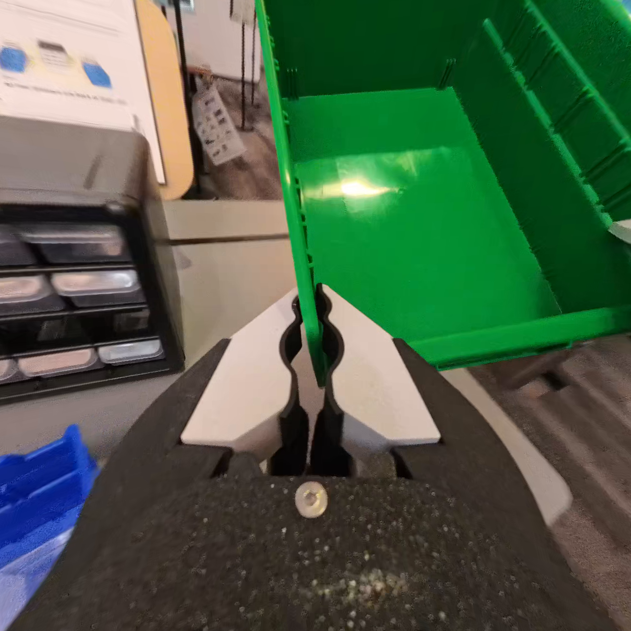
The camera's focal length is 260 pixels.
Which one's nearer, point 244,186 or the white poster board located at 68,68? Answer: The white poster board located at 68,68.
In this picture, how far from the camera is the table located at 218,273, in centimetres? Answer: Roughly 46.4 cm.
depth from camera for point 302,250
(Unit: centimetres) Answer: Roughly 11.9 cm.
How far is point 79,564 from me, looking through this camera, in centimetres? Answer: Roughly 4.5 cm.
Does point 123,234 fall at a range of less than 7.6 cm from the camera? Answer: No.
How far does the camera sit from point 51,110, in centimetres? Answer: Roughly 31.1 cm.
